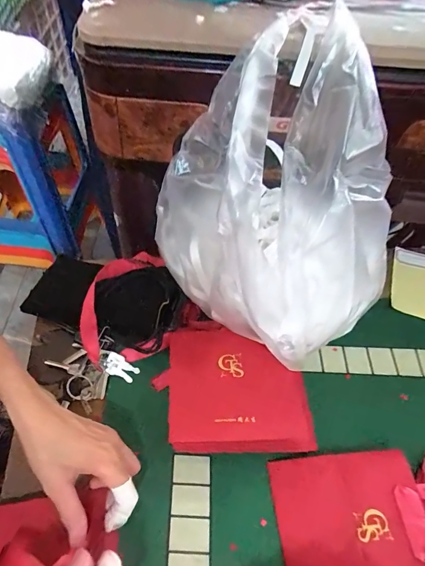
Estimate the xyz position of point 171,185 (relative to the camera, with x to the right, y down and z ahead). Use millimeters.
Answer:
(-45, -95, 382)

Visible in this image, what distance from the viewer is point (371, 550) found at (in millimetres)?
310

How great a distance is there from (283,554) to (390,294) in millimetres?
375

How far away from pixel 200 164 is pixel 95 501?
0.339m

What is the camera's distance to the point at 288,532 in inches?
12.65

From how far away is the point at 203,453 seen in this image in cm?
35.9

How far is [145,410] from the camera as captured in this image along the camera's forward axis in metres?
0.386

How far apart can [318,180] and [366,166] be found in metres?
0.068

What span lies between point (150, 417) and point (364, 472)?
235 millimetres

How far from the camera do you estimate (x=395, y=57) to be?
1.214 feet

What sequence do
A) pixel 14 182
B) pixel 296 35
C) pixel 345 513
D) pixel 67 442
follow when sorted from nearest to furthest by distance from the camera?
pixel 67 442
pixel 345 513
pixel 296 35
pixel 14 182

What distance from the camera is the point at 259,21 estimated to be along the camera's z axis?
394 mm

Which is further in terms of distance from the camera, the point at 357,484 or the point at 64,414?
the point at 357,484

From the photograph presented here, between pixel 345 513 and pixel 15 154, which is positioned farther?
pixel 15 154

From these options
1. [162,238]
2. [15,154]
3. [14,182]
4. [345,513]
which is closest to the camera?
[345,513]

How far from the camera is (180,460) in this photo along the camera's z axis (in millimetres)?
353

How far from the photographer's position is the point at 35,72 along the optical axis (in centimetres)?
80.2

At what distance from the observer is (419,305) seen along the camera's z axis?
0.519 meters

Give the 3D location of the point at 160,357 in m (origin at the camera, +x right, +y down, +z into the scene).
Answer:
(-0.067, 0.097, 0.427)

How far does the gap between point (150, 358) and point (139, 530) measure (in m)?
0.192

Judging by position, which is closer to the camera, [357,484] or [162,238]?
[357,484]

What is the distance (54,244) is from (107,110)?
629 millimetres

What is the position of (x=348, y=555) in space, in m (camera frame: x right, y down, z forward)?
(0.130, 0.262, 0.308)
